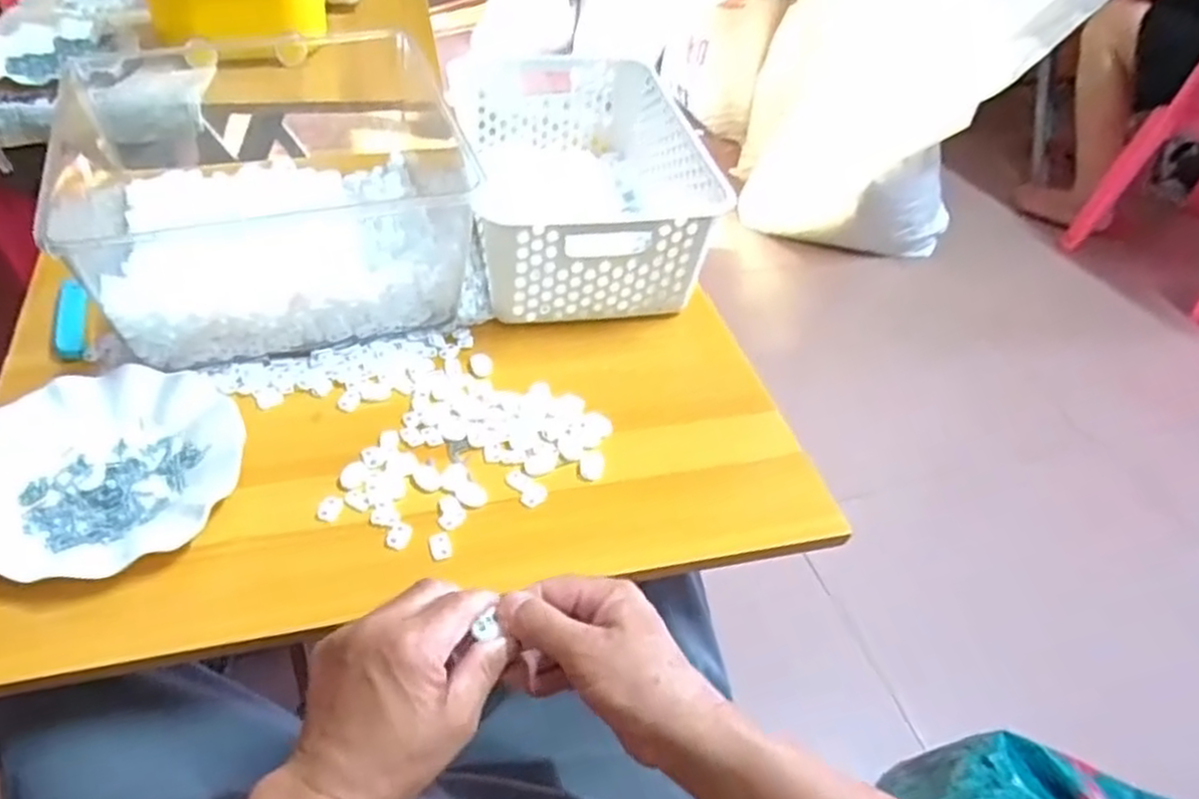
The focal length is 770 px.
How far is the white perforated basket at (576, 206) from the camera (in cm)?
73.4
